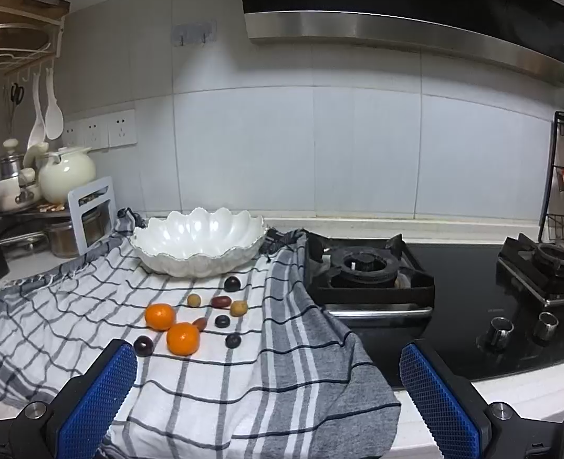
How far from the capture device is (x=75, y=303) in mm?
485

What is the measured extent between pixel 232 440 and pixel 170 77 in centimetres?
75.5

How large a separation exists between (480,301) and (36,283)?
2.833ft

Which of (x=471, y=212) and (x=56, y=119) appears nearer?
(x=56, y=119)

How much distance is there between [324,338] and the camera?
1.309 feet

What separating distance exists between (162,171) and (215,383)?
0.592 meters

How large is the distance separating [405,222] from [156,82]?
0.709 metres

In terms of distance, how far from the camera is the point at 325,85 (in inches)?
27.11

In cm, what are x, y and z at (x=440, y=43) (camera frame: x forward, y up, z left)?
(53.8, 39.2, -33.5)

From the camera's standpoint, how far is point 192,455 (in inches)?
10.26

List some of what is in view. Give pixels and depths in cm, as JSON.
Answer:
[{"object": "gas burner", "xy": [369, 269], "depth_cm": 54.0}]

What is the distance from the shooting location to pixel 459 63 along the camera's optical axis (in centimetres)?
63.7

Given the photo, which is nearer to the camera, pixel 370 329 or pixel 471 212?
pixel 370 329

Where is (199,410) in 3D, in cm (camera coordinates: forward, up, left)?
(30.2, -19.5, 8.8)

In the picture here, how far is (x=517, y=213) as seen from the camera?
0.753 m

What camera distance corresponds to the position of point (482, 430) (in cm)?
6.0

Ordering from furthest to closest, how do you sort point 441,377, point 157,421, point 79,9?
point 79,9, point 157,421, point 441,377

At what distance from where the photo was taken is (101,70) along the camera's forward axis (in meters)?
0.687
